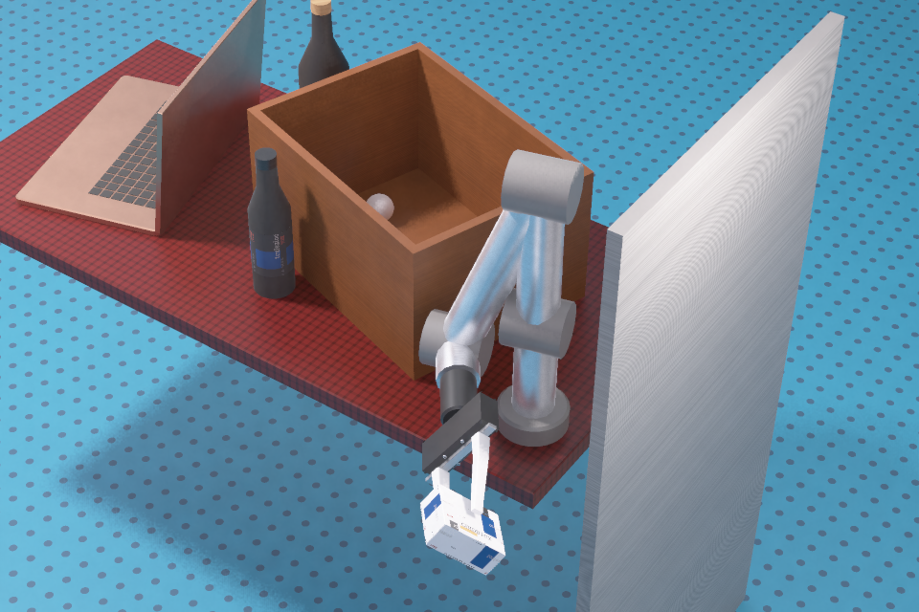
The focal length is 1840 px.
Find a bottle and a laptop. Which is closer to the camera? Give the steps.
Bottle: at (270, 230), depth ~ 253.4 cm
Laptop: at (124, 138), depth ~ 288.6 cm
Depths: 253.4 < 288.6
Closer: bottle
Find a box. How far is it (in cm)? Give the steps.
Location: (461, 530)
Edges: (420, 507), (505, 552)
Size in the image = sqrt((505 - 420)**2 + (552 - 507)**2) = 96 px
Actual size ~ 11.2 cm
Depth = focal length * actual size / size in the image = 1840 * 11.2 / 96 = 214.7 cm
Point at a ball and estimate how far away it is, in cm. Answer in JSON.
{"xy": [381, 205], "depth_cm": 271.7}
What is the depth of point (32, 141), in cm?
289.8
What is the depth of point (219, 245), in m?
2.704
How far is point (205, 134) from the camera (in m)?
2.761
